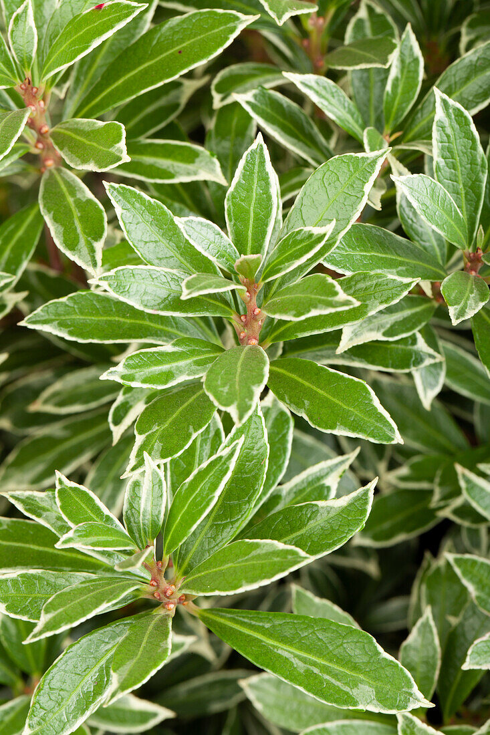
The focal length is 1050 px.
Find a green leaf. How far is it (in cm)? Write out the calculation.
Location: (318, 659)
Edge pixels: (198, 612), (424, 700)
Apparent size = sqrt((424 - 198)**2 + (700 - 612)**2) = 243 px
Real size ~ 5.8 cm
Depth = focal length * real size / apparent size = 1050 * 5.8 / 243 = 25.1 cm
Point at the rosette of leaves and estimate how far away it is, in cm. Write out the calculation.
Location: (250, 328)
Edge pixels: (27, 325), (418, 278)
Apparent size = sqrt((418 - 27)**2 + (325 - 278)**2) = 394 px
Real size ~ 9.8 cm
Depth = focal length * real size / apparent size = 1050 * 9.8 / 394 = 26.1 cm
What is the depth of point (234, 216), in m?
0.27
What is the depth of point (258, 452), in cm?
26.9
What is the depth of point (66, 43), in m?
0.27
